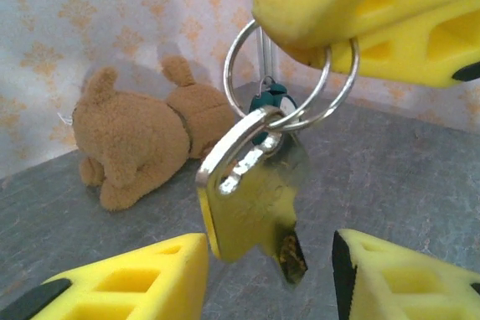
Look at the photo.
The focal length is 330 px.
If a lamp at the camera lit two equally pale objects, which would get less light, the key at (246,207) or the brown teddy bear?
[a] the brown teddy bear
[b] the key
a
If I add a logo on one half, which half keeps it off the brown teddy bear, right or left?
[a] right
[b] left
a
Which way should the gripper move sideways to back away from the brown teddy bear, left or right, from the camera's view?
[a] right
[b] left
a
